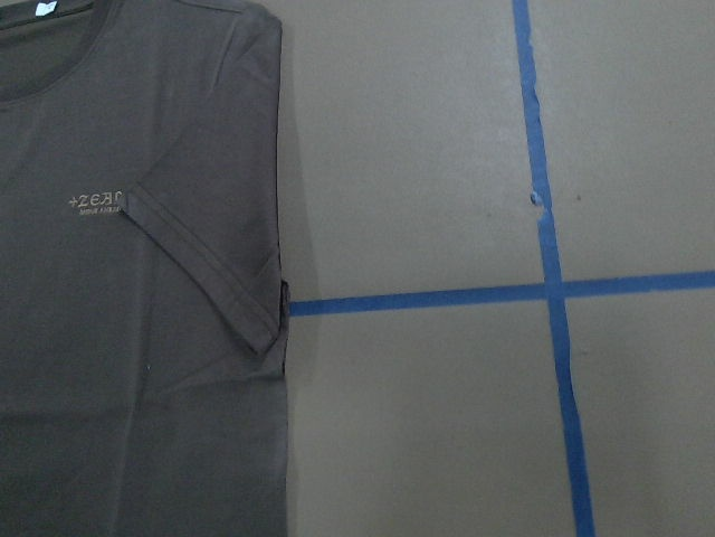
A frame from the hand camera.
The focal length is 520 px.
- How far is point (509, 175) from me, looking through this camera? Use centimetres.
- about 33.2 cm
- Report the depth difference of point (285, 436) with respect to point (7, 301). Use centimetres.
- about -6.4 cm
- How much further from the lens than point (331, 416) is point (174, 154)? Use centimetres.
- about 7.0 cm
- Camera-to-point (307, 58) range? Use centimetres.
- about 38.4 cm
